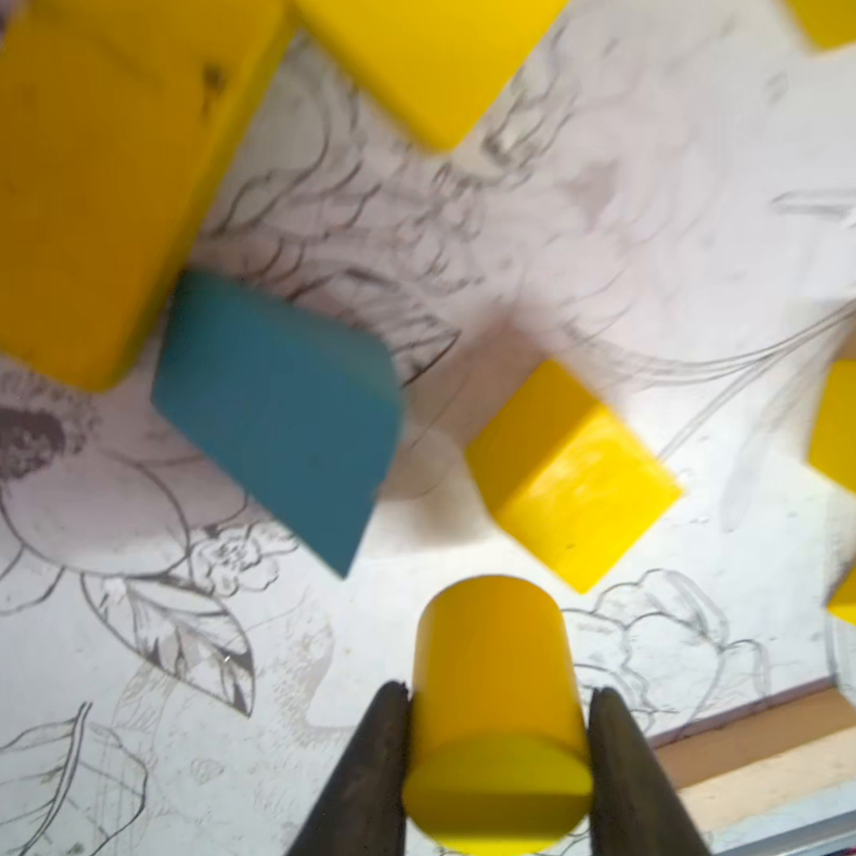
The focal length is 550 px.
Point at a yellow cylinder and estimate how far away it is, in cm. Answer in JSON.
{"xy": [497, 788], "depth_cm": 7.8}
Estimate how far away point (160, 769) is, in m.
0.140
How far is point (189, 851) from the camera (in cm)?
15.1
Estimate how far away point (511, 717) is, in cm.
7.9
